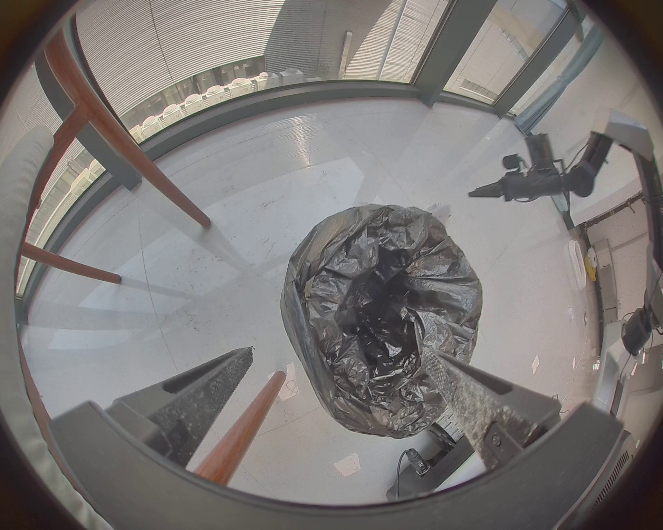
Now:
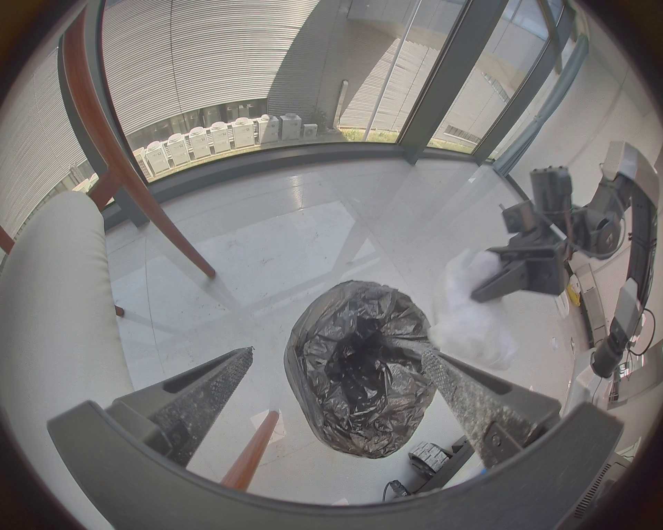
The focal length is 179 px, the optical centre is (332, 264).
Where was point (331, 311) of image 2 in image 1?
[343, 237]
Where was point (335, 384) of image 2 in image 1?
[349, 338]
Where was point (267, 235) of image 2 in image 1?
[268, 176]
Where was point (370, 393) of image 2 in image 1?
[392, 351]
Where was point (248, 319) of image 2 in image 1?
[248, 268]
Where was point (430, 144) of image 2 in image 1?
[447, 88]
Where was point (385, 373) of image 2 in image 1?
[415, 323]
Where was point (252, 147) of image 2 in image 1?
[249, 93]
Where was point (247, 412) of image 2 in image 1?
[251, 374]
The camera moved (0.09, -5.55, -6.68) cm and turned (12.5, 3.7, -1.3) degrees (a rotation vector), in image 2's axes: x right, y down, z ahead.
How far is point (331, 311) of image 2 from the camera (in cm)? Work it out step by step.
Same point in image 1: (343, 237)
Lens distortion: small
Without the rotation = (343, 237) rotated by (-12.5, -3.7, 1.3) degrees = (331, 276)
Parallax in y = 276 - 311 = -35 px
Pixels from centre = 276 - 264 = 12 px
Depth = (focal length * move down - pixels from centre * move ahead) / parallax = (179 * (-5.55) - 12 * (-6.68)) / (-35) = (-993.45 - (-80.16)) / (-35) = -913.29 / (-35) = 26.1 cm
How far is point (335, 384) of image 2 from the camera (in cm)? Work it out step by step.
Same point in image 1: (349, 338)
Lens distortion: too large to triangulate
Estimated depth: about 22.4 cm
